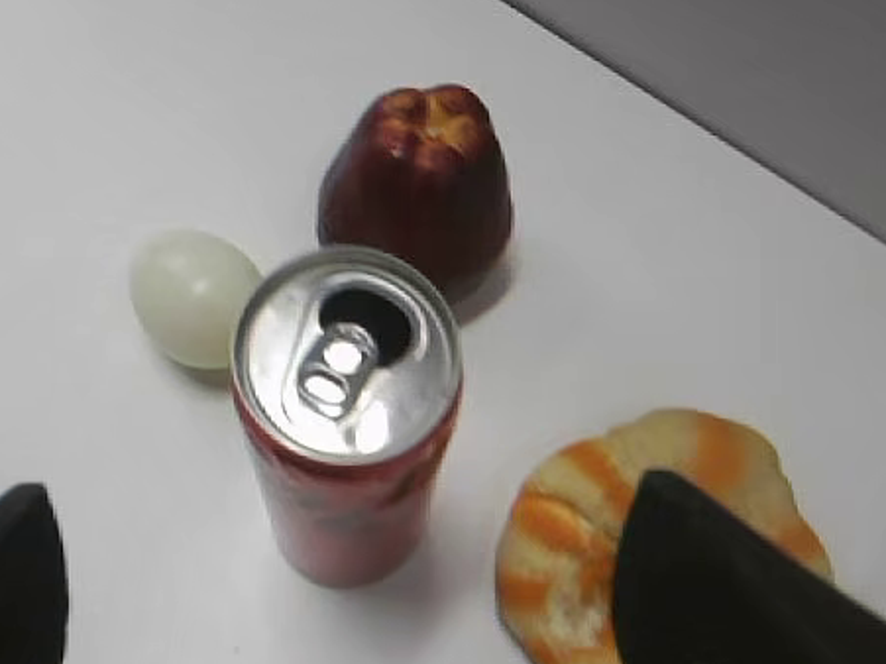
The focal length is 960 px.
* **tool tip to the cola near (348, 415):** 0.10 m
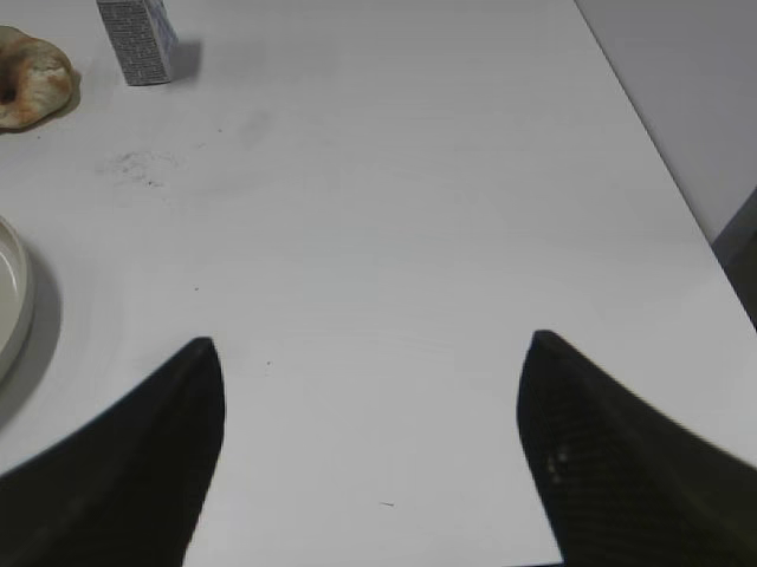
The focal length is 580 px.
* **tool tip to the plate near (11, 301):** 0.33 m
